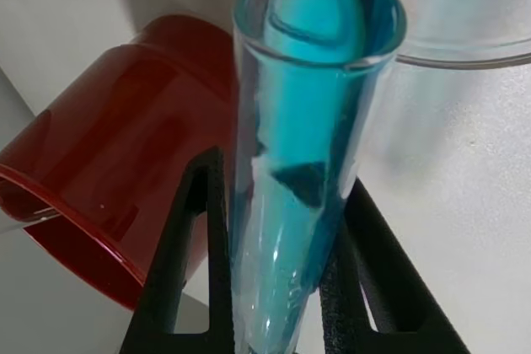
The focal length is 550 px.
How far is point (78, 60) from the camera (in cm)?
28.5
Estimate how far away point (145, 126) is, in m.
0.174
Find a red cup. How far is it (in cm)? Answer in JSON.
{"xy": [95, 161], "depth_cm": 16.4}
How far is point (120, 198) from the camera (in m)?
0.162
